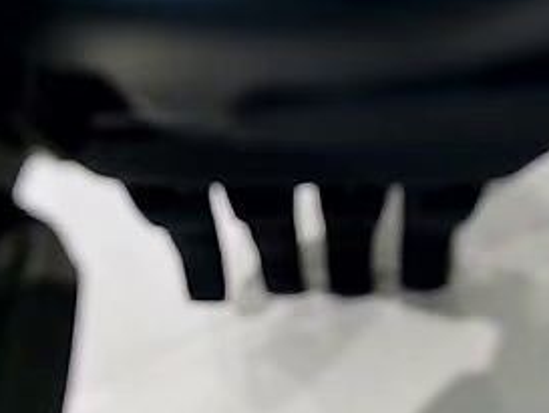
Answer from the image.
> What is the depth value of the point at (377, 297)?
155 millimeters
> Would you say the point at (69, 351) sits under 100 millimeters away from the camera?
Yes
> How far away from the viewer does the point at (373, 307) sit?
155 millimeters
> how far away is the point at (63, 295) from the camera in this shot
65 millimeters
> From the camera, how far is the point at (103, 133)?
70 millimeters
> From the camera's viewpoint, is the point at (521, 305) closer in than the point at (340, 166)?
No
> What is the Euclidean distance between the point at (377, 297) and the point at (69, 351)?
99 millimeters
